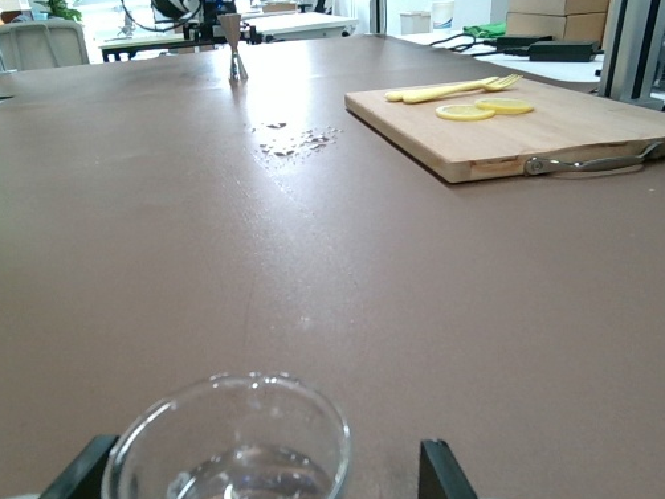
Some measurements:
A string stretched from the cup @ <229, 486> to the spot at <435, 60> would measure 101.5 cm.
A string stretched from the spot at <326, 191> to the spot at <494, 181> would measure 12.8 cm.
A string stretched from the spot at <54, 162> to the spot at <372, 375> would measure 47.5 cm.
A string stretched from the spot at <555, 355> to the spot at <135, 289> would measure 21.3 cm.
